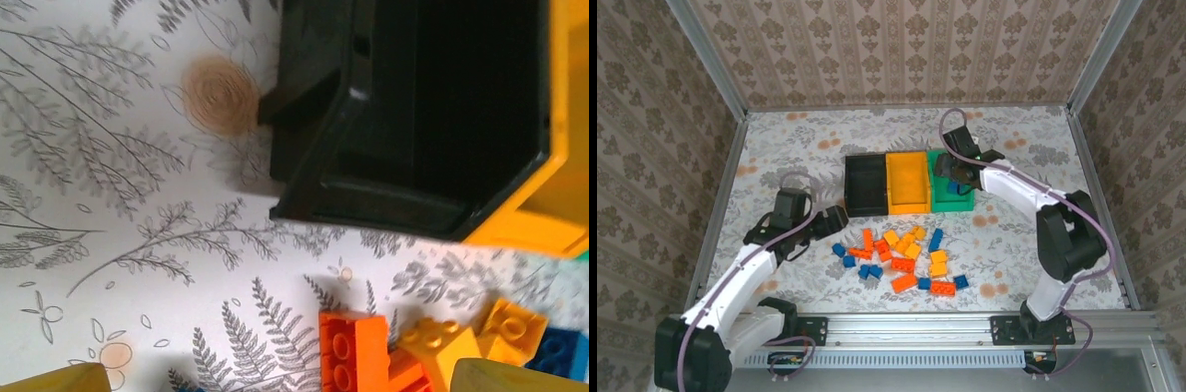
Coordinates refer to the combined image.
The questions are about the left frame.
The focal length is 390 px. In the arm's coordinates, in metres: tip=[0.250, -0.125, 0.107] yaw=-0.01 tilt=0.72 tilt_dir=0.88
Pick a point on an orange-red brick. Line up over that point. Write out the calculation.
Orange-red brick: pixel (355, 380)
Where the gripper would land: (178, 329)
Error right in the image ≈ 0.077 m
Error up in the image ≈ -0.028 m
Image right, in the arm's axes = (cos(yaw), sin(yaw)) = (cos(-0.01), sin(-0.01)) = (1.000, -0.010)
Image up, in the arm's axes = (-sin(yaw), cos(yaw)) = (0.010, 1.000)
Move = error right × image right + error up × image up = 0.077 × (1.000, -0.010) + (-0.028) × (0.010, 1.000) = (0.077, -0.029) m
Goal = tip + move = (0.250, -0.125) + (0.077, -0.029) = (0.327, -0.154) m
Distance to move = √(0.077² + (-0.029)²) = 0.082 m
Lined up before the move (within 0.02 m)? 0.082 ≥ 0.02, so no
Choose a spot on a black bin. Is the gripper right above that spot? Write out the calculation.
Black bin: pixel (429, 105)
Where the gripper would land: (178, 329)
Error right in the image ≈ 0.150 m
Error up in the image ≈ 0.125 m
Image right, in the arm's axes = (cos(yaw), sin(yaw)) = (cos(-0.01), sin(-0.01)) = (1.000, -0.010)
Image up, in the arm's axes = (-sin(yaw), cos(yaw)) = (0.010, 1.000)
Move = error right × image right + error up × image up = 0.150 × (1.000, -0.010) + 0.125 × (0.010, 1.000) = (0.151, 0.123) m
Goal = tip + move = (0.250, -0.125) + (0.151, 0.123) = (0.401, -0.002) m
Distance to move = √(0.151² + 0.123²) = 0.195 m
Lined up (within 0.02 m)? 0.195 ≥ 0.02, so no
